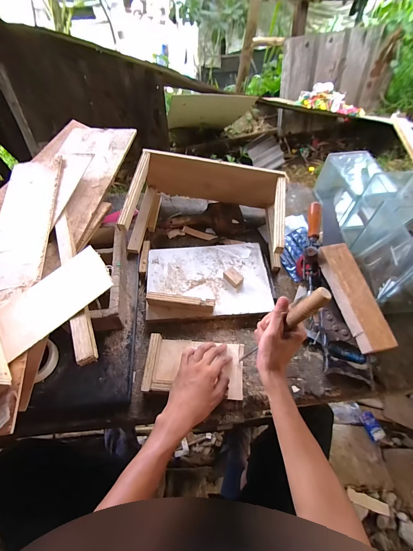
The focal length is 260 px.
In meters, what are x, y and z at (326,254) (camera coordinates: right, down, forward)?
(0.270, -0.047, 0.577)

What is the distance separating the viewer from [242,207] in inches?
30.56

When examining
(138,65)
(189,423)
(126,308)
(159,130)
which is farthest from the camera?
(159,130)

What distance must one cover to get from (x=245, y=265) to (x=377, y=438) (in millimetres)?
1059

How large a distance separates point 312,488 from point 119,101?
2.450 m

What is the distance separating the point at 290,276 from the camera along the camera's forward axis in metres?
0.640

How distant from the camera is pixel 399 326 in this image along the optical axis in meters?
0.568

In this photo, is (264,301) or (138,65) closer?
(264,301)

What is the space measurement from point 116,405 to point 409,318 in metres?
0.641

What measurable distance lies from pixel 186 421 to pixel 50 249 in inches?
17.11

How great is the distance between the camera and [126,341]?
51.9 cm

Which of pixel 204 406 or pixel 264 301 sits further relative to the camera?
pixel 264 301

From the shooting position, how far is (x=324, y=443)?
0.627m

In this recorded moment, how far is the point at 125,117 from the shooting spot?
2074 millimetres

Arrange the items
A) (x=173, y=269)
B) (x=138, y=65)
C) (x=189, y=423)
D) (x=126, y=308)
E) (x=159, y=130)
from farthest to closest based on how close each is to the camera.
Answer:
(x=159, y=130) → (x=138, y=65) → (x=173, y=269) → (x=126, y=308) → (x=189, y=423)

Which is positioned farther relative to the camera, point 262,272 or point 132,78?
point 132,78

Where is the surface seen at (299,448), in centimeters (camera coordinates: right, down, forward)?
(13.1, 24.5, 36.4)

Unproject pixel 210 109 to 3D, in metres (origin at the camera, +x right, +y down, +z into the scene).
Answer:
(0.033, -1.290, 2.005)

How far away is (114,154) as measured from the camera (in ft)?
2.349

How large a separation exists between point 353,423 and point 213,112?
2.221 m

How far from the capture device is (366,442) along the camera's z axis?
3.534ft

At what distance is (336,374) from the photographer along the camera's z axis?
499mm

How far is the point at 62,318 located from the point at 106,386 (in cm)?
15.1
